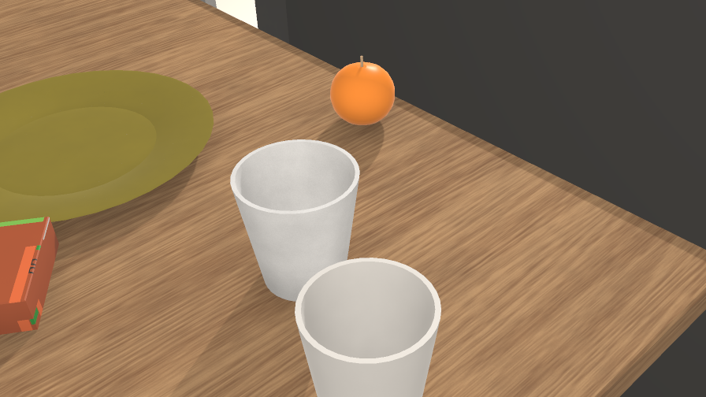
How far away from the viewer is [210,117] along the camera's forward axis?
2.176 feet

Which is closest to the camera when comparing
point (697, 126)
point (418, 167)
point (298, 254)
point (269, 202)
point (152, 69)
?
point (298, 254)

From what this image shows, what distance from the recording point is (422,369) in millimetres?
351

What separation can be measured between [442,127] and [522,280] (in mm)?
212

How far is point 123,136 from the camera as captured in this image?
66.6 centimetres

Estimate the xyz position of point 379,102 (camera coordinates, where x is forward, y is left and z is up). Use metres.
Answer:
(0.644, -0.024, 0.087)

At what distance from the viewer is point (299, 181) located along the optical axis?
509mm

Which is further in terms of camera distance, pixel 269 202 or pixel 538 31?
pixel 538 31

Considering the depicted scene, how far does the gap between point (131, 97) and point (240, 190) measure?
302mm

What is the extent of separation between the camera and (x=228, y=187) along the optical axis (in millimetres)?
603

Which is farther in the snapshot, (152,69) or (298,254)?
(152,69)

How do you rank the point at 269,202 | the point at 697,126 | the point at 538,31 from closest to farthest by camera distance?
1. the point at 269,202
2. the point at 697,126
3. the point at 538,31

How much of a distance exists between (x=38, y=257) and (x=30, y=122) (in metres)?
0.246

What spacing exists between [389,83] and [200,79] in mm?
227

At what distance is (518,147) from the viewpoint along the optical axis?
43.39 inches

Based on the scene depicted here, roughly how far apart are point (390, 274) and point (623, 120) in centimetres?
66.6

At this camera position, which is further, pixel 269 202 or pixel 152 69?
pixel 152 69

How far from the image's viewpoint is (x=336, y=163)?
0.491 meters

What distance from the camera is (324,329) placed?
1.273ft

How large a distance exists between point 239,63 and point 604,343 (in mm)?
504

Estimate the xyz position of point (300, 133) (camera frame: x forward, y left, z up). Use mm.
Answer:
(668, 49, 61)

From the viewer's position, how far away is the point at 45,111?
0.705 meters

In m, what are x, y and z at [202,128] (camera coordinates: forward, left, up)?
(0.652, 0.137, 0.064)
